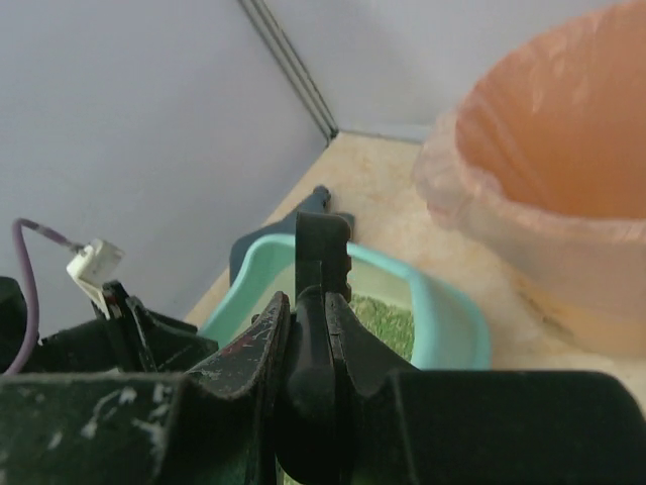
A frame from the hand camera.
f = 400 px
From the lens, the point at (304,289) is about 6.8 in away.
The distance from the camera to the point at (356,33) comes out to 25.5 in.
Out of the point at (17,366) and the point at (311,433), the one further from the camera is the point at (17,366).
